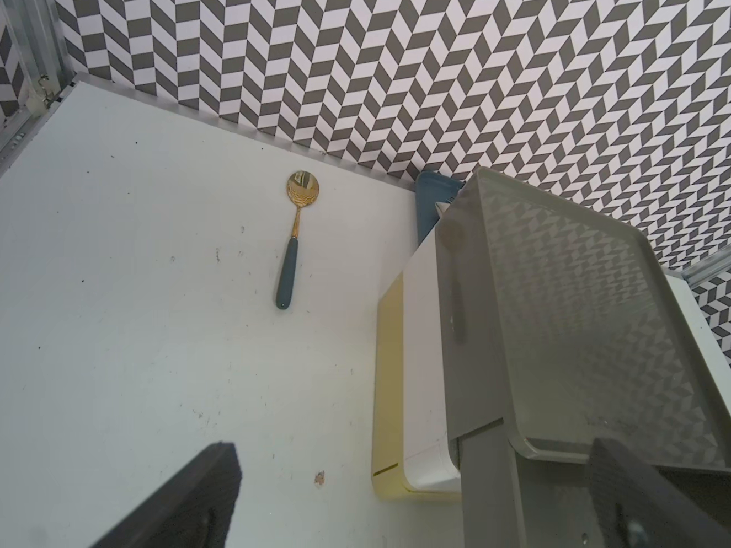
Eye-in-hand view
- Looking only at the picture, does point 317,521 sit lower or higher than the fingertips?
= Lower.
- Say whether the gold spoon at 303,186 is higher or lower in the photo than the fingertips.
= Higher.
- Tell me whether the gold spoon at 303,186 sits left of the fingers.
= Yes.
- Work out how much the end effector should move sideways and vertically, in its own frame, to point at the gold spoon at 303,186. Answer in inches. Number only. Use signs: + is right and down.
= -4.7, 2.8
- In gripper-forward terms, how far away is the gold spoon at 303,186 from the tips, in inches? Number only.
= 15.7
